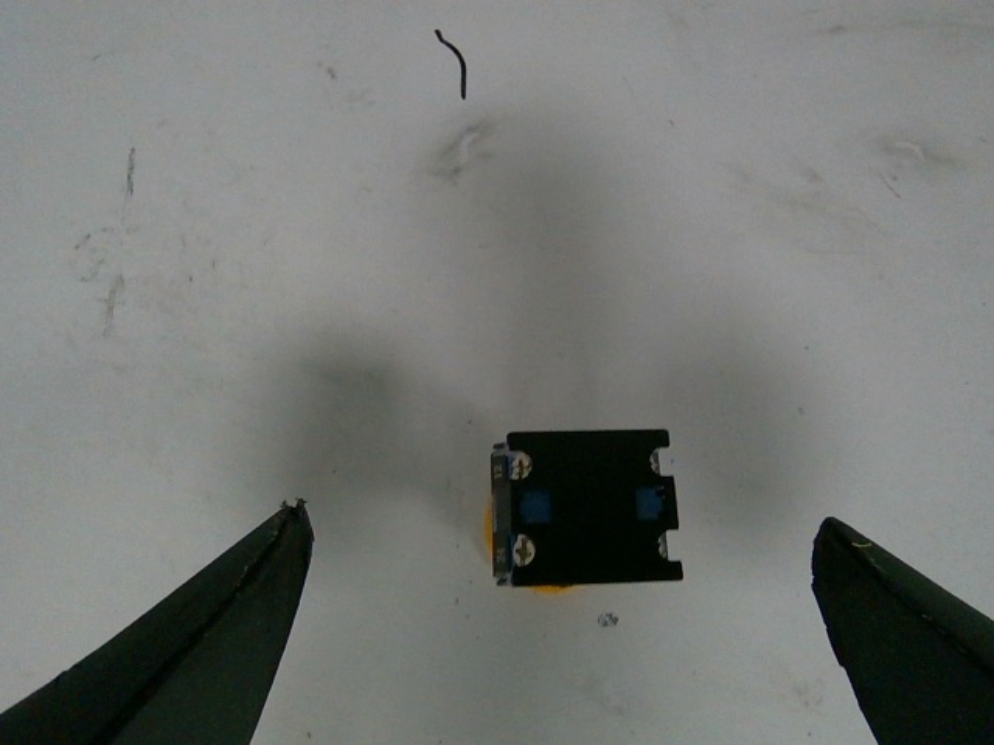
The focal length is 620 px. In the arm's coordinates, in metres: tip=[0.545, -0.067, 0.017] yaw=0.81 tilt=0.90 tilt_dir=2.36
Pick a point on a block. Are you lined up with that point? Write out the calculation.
Block: at (587, 509)
Where the gripper would land if it went straight down: (540, 526)
Gap right in the image ~ 0.009 m
Gap up in the image ~ 0.004 m
Image right, in the arm's axes = (cos(yaw), sin(yaw)) = (cos(0.81), sin(0.81)) = (0.689, 0.724)
Image up, in the arm's axes = (-sin(yaw), cos(yaw)) = (-0.724, 0.689)
Move = gap right * image right + gap up * image up = 0.009 * (0.689, 0.724) + 0.004 * (-0.724, 0.689) = (0.003, 0.009) m
Target = tip + move = (0.545, -0.067) + (0.003, 0.009) = (0.548, -0.058) m
Length of the move = sqrt(0.003**2 + 0.009**2) = 0.009 m
Lined up (within 0.02 m)? 0.009 < 0.02, so yes
